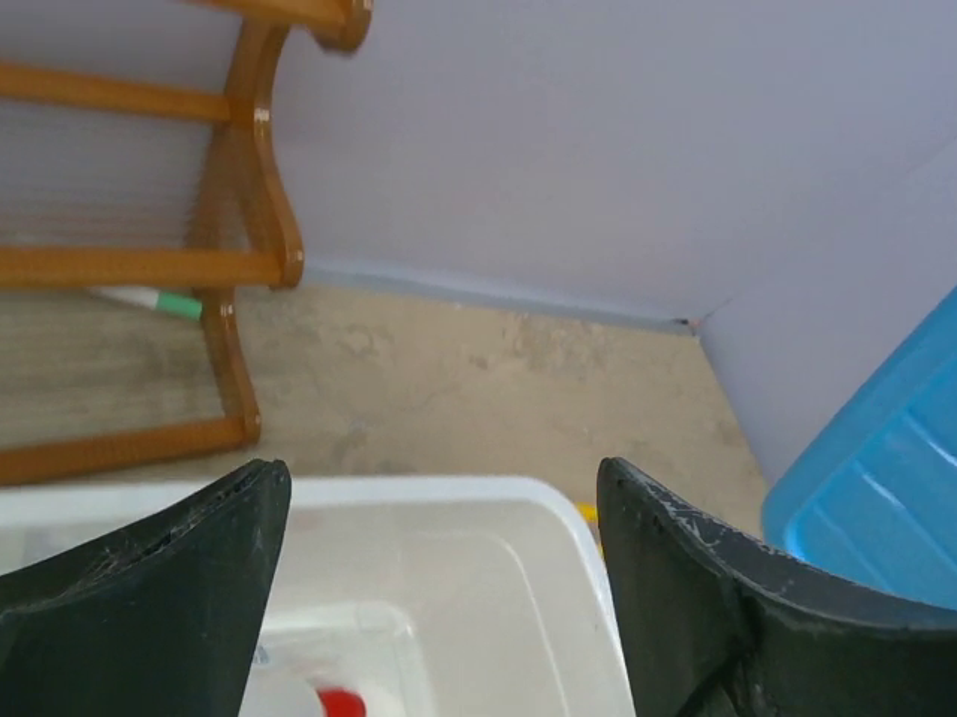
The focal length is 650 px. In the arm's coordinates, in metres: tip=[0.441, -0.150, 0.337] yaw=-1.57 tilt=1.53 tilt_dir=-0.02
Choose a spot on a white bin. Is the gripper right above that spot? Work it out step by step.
White bin: pixel (438, 611)
Where the gripper would land: (168, 711)
Offset right in the picture: about 0.152 m
Offset up in the picture: about 0.073 m
Picture right, in the arm's axes = (cos(yaw), sin(yaw)) = (cos(-1.57), sin(-1.57)) = (0.001, -1.000)
Picture up, in the arm's axes = (-sin(yaw), cos(yaw)) = (1.000, 0.001)
Move = offset right * picture right + offset up * picture up = 0.152 * (0.001, -1.000) + 0.073 * (1.000, 0.001) = (0.073, -0.152) m
Target = tip + move = (0.441, -0.150) + (0.073, -0.152) = (0.514, -0.302) m
Distance to move = sqrt(0.073^2 + (-0.152)^2) = 0.169 m
Lined up (within 0.02 m)? 0.169 >= 0.02, so no
